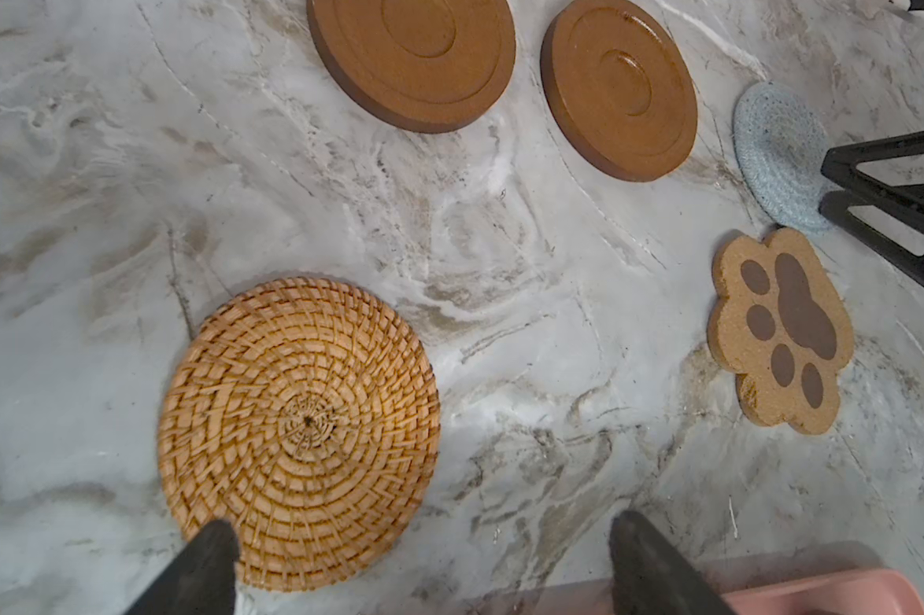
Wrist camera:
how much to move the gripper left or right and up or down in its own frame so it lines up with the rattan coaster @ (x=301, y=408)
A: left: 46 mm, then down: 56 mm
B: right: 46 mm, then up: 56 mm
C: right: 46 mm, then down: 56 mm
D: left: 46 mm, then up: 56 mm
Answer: A
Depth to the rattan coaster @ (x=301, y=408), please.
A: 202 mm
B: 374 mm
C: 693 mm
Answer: A
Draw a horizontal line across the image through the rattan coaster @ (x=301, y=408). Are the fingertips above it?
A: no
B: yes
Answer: A
